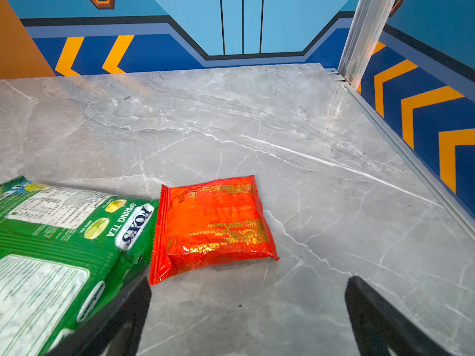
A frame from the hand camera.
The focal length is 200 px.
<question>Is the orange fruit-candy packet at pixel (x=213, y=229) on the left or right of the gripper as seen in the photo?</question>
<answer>left</answer>
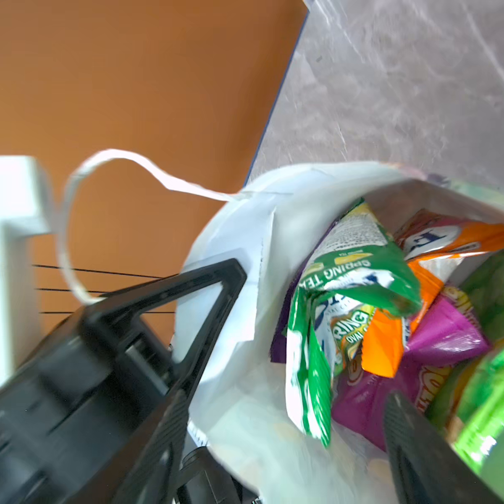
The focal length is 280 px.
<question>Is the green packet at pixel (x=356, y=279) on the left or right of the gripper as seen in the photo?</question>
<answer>right</answer>
